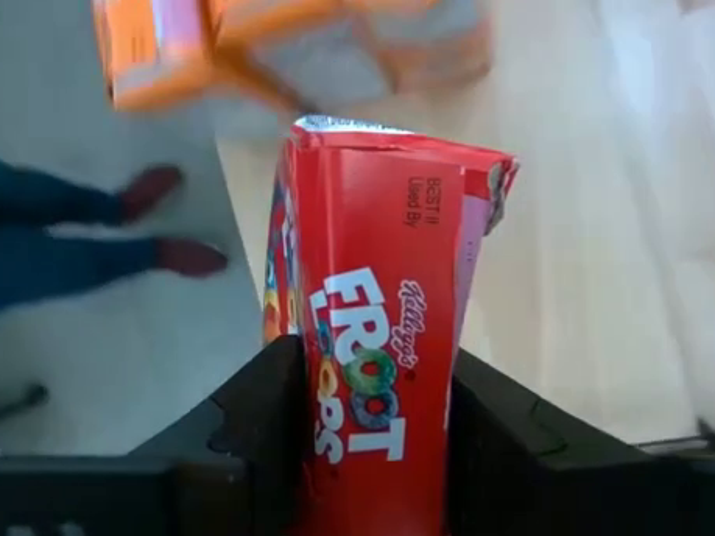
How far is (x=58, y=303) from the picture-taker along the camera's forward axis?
1.432m

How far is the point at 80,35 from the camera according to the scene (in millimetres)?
1325

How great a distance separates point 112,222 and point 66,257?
305 mm

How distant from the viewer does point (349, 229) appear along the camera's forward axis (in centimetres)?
7.7

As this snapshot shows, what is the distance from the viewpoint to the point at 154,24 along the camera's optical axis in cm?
14.7

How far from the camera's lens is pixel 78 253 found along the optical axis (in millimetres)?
931

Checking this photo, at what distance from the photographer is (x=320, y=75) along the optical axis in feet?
0.678

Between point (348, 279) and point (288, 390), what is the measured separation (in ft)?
0.071

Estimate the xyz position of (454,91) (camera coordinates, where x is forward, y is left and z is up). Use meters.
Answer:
(0.250, -0.046, 0.086)

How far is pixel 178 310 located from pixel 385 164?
1365mm

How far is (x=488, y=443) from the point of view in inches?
2.92

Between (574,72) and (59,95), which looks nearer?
(574,72)

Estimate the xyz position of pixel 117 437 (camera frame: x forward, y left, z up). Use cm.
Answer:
(143.9, 72.0, -50.8)

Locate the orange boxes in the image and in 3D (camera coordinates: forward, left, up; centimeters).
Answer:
[193, 44], at (15.0, 5.0, 6.9)

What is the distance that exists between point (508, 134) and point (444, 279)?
19.6 cm

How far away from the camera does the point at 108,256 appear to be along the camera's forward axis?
39.85 inches

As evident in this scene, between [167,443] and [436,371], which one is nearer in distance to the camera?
[167,443]

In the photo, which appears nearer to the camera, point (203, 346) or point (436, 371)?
point (436, 371)
